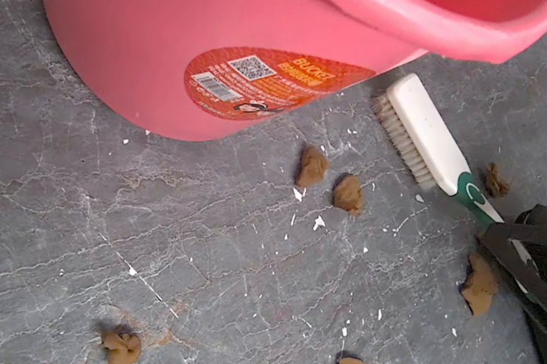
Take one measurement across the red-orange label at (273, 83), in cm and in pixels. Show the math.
Actual size ≈ 6.7 cm
Edge pixels: (184, 83), (353, 83)
Size in the image = 353 - 184 = 169 px
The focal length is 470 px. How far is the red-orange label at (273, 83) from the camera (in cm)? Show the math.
Distance = focal length * actual size / size in the image = 470 * 6.7 / 169 = 18.6 cm
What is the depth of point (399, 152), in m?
0.381
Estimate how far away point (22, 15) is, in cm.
24.9
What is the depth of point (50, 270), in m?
0.238
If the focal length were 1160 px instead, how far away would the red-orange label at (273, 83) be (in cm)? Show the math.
Distance = focal length * actual size / size in the image = 1160 * 6.7 / 169 = 46.0 cm
